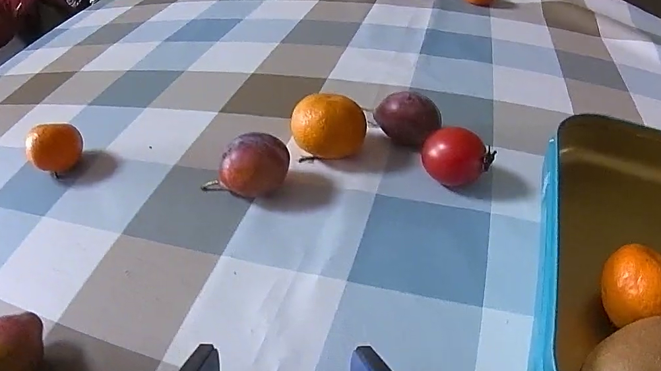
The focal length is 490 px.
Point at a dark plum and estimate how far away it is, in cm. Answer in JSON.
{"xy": [407, 118], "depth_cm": 27.9}
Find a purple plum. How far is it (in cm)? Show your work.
Position in the image: (254, 165)
Opposite edges: (221, 156), (287, 174)
Size in the image = sqrt((287 - 221)^2 + (174 - 156)^2) = 68 px
Physical size: about 3.6 cm
Depth = focal length * physical size / size in the image = 490 * 3.6 / 68 = 25.9 cm
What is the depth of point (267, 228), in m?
0.26
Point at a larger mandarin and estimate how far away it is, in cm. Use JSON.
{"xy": [328, 125], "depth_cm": 27.0}
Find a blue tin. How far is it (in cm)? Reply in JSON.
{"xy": [547, 265], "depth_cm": 18.8}
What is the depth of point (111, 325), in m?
0.22
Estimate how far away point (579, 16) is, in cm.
44.5
